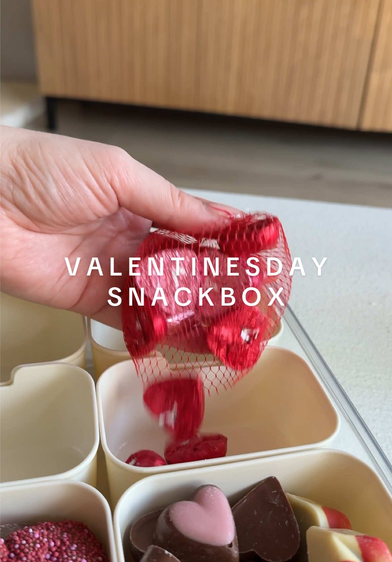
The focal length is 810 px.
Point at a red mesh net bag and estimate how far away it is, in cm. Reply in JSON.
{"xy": [198, 309], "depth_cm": 36.6}
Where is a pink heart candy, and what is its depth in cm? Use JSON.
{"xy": [205, 517], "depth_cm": 31.2}
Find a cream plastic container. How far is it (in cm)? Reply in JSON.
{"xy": [231, 413], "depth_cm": 39.6}
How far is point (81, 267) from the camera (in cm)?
42.1
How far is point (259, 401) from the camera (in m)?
0.393
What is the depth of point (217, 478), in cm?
32.6
